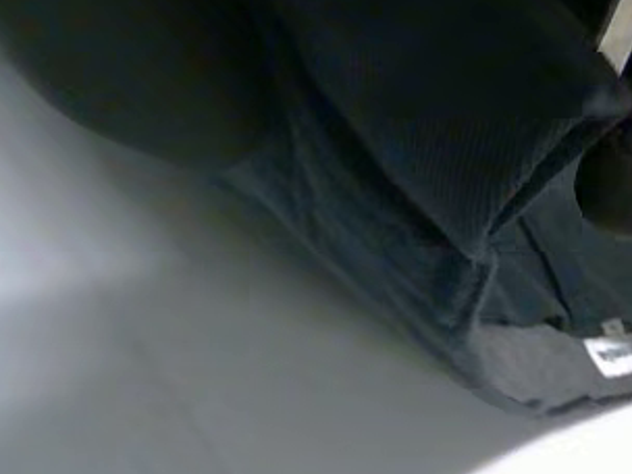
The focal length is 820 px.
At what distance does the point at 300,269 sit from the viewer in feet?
0.87

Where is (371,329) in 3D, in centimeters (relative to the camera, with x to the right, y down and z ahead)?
(1.8, 3.0, 26.5)

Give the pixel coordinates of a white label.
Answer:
(626, 354)

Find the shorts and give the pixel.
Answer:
(404, 55)

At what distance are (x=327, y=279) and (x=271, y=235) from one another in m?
0.02

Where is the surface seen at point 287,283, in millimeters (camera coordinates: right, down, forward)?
(-8, 14, 257)

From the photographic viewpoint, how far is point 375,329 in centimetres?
26.6

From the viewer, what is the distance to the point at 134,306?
0.713 feet

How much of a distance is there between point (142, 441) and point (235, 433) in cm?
2.6

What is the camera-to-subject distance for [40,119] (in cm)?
24.3

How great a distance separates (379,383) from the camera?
250 mm

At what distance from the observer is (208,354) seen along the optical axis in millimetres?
221

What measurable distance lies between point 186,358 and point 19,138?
79 millimetres

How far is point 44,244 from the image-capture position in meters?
0.21

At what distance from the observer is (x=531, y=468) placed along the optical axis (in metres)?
0.26
